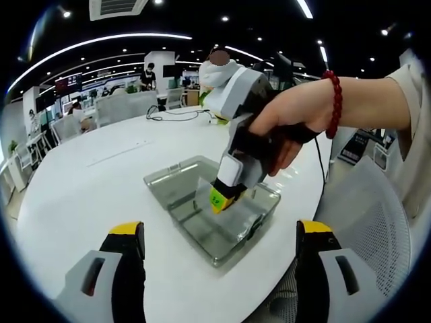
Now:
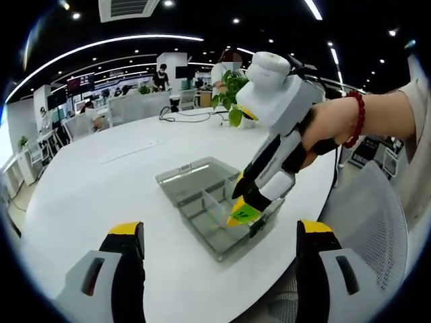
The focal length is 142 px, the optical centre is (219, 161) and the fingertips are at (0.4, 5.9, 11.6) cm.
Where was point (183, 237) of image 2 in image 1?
[175, 242]
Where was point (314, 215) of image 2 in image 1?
[310, 214]
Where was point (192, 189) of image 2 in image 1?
[183, 190]
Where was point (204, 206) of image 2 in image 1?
[195, 208]
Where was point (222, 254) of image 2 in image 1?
[218, 259]
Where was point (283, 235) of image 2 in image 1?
[281, 236]
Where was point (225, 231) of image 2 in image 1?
[220, 233]
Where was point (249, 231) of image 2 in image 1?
[247, 233]
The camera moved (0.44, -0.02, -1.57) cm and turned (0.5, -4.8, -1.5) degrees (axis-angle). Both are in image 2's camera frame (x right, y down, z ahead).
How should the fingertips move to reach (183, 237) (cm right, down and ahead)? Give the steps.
Match in image 1: (175, 242)
Lens distortion: too large to triangulate
Depth by eye ≈ 21.1 cm
Right of the camera ≈ -6.1 cm
Down from the camera ≈ 13.1 cm
Offset = (right, down, depth) - fingertips = (-6.1, 13.1, 21.1) - (0.4, 5.9, 11.6) = (-6.5, 7.2, 9.5) cm
Between the fingers? no
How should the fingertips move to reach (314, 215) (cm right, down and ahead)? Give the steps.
Match in image 1: (310, 214)
Lens distortion: too large to triangulate
Depth by eye ≈ 24.3 cm
Right of the camera ≈ 21.0 cm
Down from the camera ≈ 12.0 cm
Offset = (right, down, depth) - fingertips = (21.0, 12.0, 24.3) - (0.4, 5.9, 11.6) = (20.6, 6.1, 12.7) cm
Between the fingers? no
